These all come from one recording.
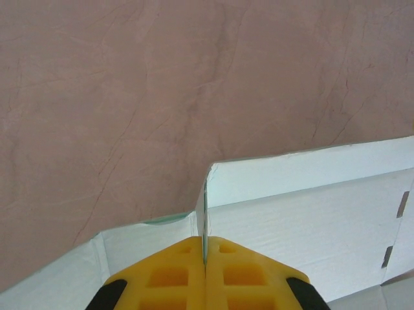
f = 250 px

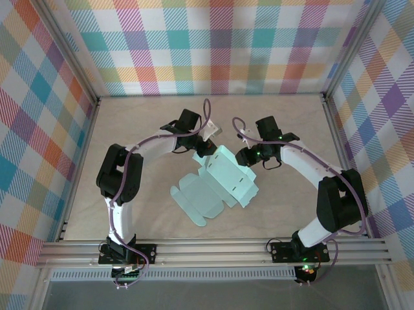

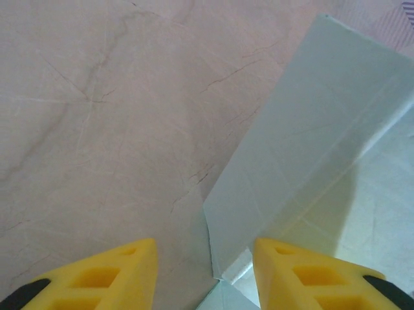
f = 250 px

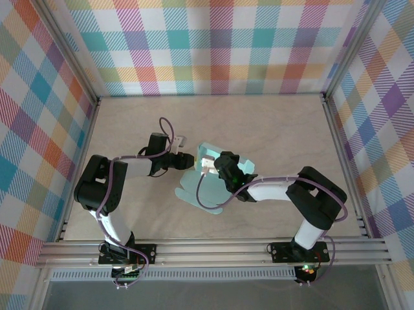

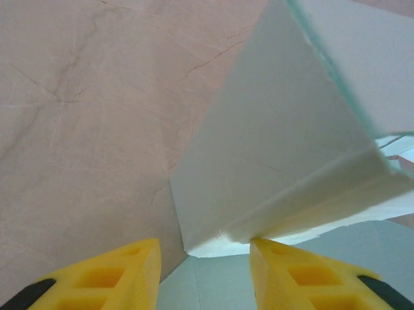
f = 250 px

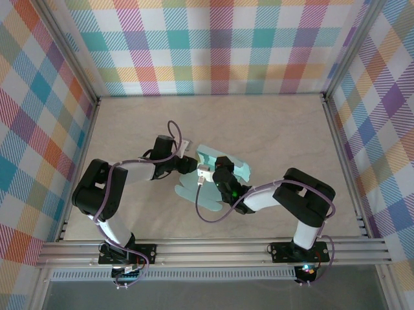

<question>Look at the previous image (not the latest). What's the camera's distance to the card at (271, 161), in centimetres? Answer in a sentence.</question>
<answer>Relative to the camera, the card at (271, 161) sits at a depth of 6.6 cm.</answer>
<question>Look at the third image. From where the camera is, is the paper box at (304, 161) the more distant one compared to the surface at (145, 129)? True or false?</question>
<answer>false</answer>
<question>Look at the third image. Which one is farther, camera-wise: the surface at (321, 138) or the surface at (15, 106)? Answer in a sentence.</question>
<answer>Of the surface at (321, 138) and the surface at (15, 106), the camera is farther from the surface at (15, 106).</answer>
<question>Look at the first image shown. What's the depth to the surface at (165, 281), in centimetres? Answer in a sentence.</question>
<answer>In camera coordinates, the surface at (165, 281) has a depth of 7.1 cm.</answer>
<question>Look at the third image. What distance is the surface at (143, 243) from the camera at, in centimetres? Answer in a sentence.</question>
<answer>The surface at (143, 243) is at a depth of 8.5 cm.</answer>
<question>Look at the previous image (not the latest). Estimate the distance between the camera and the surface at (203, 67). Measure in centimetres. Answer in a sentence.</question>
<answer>The surface at (203, 67) is at a depth of 16.4 cm.</answer>
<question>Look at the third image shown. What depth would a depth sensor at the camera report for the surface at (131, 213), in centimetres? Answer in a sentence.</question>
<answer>Along the camera's viewing axis, the surface at (131, 213) is 11.7 cm out.</answer>
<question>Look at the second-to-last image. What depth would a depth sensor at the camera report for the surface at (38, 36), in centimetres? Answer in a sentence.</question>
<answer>Measured from the camera, the surface at (38, 36) is 12.9 cm away.</answer>
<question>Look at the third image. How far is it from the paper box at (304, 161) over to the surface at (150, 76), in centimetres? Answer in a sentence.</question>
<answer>The 3D distance between the paper box at (304, 161) and the surface at (150, 76) comes to 9.9 cm.</answer>
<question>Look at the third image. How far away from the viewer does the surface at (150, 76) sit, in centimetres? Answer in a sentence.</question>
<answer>The surface at (150, 76) has a depth from the camera of 14.2 cm.</answer>
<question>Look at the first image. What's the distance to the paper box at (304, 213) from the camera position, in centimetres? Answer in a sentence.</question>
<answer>Seen from the camera, the paper box at (304, 213) lies at a depth of 14.1 cm.</answer>
